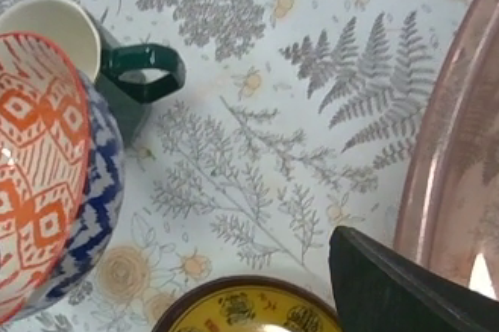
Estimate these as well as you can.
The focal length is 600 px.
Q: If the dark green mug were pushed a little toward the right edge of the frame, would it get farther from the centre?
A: No
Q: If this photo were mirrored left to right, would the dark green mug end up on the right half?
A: Yes
